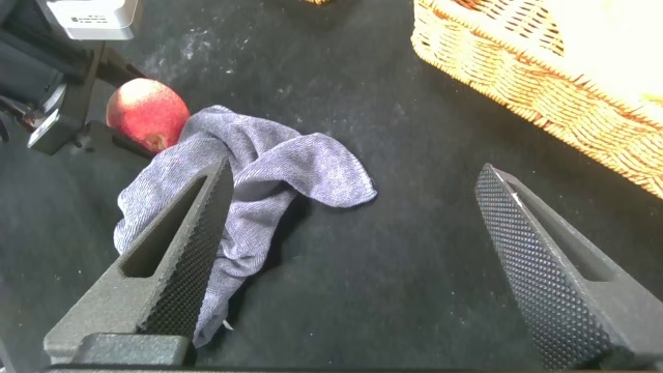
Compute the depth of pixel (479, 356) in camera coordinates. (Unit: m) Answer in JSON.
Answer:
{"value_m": 0.218}
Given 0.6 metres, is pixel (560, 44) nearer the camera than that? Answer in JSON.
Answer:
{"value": true}
